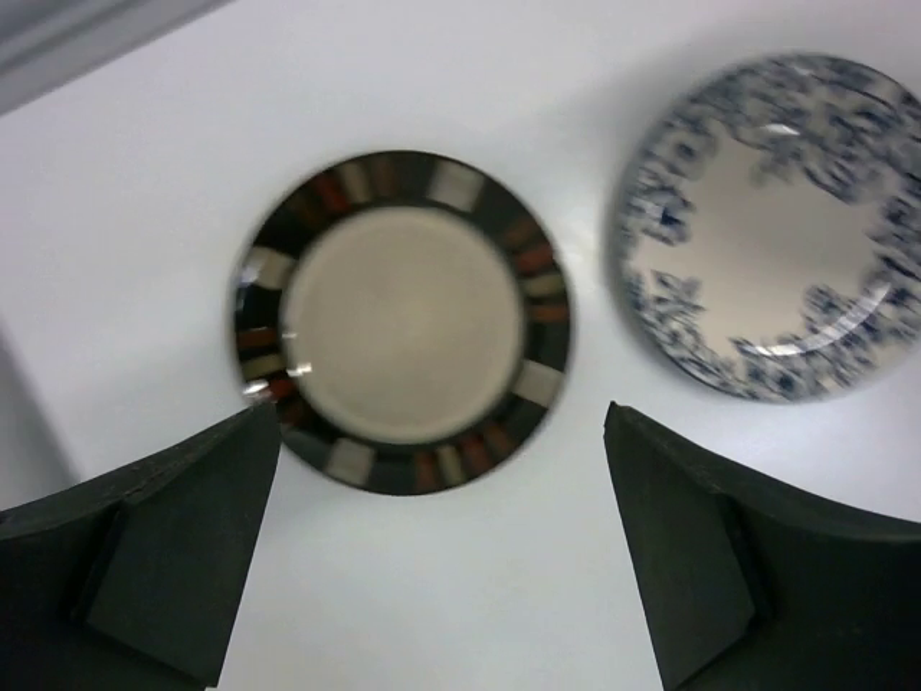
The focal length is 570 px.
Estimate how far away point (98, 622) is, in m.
0.077
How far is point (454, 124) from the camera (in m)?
0.368
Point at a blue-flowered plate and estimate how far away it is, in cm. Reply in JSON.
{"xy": [769, 215], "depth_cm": 36.7}
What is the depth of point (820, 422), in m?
0.387
